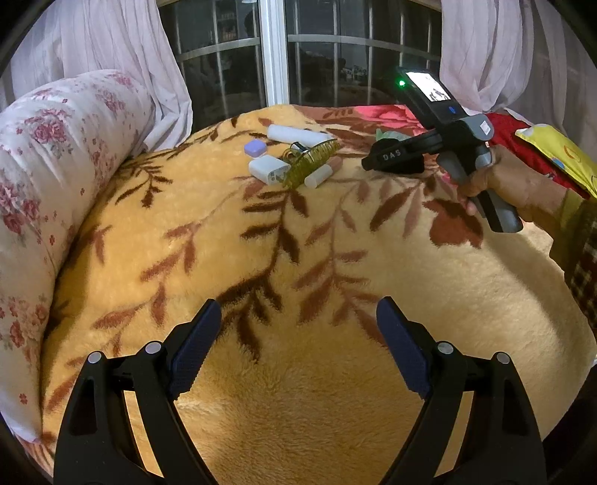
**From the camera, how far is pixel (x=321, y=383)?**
12.2 cm

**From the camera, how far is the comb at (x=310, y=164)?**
28.9 cm

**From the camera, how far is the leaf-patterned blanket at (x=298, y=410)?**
10.8 cm

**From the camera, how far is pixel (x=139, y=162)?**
37.8 cm

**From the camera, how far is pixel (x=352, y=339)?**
14.8 cm

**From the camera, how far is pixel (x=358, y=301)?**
17.8 cm

